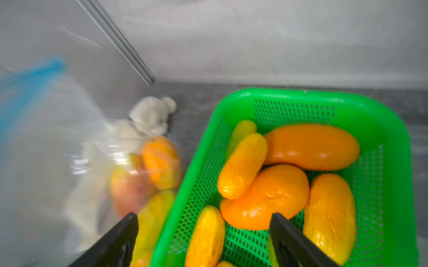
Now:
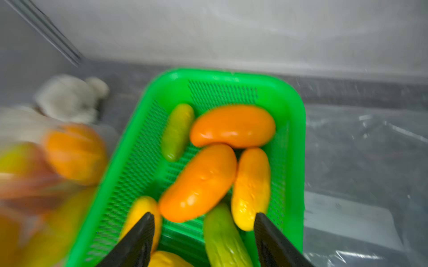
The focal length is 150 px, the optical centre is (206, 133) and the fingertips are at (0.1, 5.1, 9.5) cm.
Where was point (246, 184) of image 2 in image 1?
[323, 214]
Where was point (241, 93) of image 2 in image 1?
[313, 112]
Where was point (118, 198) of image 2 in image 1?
[191, 203]
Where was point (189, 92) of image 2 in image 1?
[253, 109]
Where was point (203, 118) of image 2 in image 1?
[269, 135]
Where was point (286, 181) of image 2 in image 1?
[385, 220]
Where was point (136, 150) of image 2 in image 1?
[206, 162]
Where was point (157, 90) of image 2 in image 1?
[225, 108]
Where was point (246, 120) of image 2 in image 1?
[321, 140]
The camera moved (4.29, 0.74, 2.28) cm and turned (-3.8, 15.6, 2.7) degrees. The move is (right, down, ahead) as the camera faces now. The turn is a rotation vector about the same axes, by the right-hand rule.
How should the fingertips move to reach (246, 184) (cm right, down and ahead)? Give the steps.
Match in image 1: (323, 214)
Lens distortion: small
Without the rotation = (323, 214) rotated by (3.8, -15.6, -2.7) degrees = (268, 187)
Disparity in x = 268 - 246 = 22 px
Pixels from centre = 268 - 206 = 62 px
Depth = (focal length * move right - pixels from centre * move ahead) / disparity = (150 * 4.29 - 62 * 2.28) / 22 = (643.5 - 141.36) / 22 = 502.14 / 22 = 22.8 cm
Right of the camera ≈ 6.2 cm
Down from the camera ≈ 7.3 cm
From the fingertips = (right, down, depth) - fingertips = (6.2, 7.3, 22.8) - (0.1, 5.1, 9.5) = (6.1, 2.2, 13.3) cm
Is that point where the fingertips would close? no
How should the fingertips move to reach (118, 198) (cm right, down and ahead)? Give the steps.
Match in image 1: (191, 203)
Lens distortion: small
Without the rotation = (191, 203) rotated by (3.8, -15.6, -2.7) degrees = (152, 197)
Disparity in x = 152 - 118 = 34 px
Pixels from centre = 152 - 206 = -54 px
Depth = (focal length * move right - pixels from centre * move ahead) / disparity = (150 * 4.29 - (-54) * 2.28) / 34 = (643.5 - (-123.12)) / 34 = 766.62 / 34 = 22.5 cm
Right of the camera ≈ -13.2 cm
Down from the camera ≈ 9.1 cm
From the fingertips = (right, down, depth) - fingertips = (-13.2, 9.1, 22.5) - (0.1, 5.1, 9.5) = (-13.3, 4.0, 13.0) cm
Is that point where the fingertips would close? no
